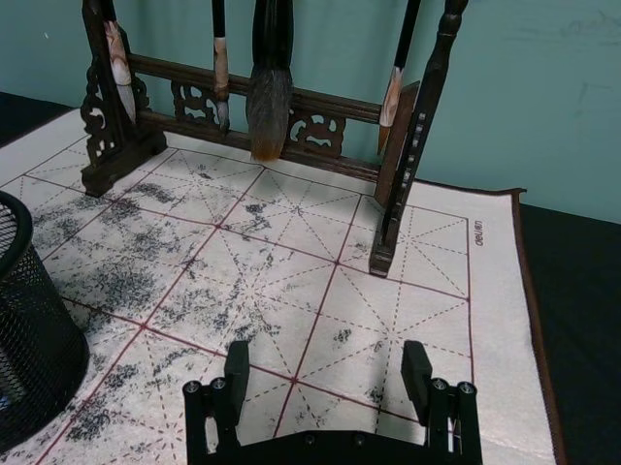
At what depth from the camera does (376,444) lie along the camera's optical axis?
4.25 inches

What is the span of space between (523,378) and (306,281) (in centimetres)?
14.8

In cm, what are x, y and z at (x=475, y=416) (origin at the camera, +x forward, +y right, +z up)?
(13.1, 5.7, -6.4)

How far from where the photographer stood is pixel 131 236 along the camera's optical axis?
0.956ft

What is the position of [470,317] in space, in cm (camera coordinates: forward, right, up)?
(25.9, 10.8, -5.8)

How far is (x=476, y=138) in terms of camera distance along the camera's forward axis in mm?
359

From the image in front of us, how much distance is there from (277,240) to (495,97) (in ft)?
0.759

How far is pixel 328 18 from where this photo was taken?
329 mm

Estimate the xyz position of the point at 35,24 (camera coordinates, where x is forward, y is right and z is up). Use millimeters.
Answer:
(392, -286, 217)

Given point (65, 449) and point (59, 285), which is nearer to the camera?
point (65, 449)

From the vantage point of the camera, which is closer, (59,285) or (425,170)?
(59,285)

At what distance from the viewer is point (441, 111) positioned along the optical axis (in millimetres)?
351

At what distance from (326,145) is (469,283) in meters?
0.148

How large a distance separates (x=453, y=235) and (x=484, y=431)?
16.4cm

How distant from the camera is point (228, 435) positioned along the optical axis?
125 millimetres

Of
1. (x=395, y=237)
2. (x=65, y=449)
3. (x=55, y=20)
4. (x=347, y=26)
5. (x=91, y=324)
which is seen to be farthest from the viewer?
(x=55, y=20)

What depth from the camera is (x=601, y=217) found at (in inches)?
14.87

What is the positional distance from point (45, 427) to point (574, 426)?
0.276 metres

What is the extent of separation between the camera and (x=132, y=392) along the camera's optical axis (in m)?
0.203

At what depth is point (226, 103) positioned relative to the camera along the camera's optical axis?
28.5 centimetres

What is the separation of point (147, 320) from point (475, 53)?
1.077ft

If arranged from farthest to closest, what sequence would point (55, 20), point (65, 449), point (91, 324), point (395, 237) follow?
point (55, 20), point (395, 237), point (91, 324), point (65, 449)

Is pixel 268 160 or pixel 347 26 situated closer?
pixel 268 160
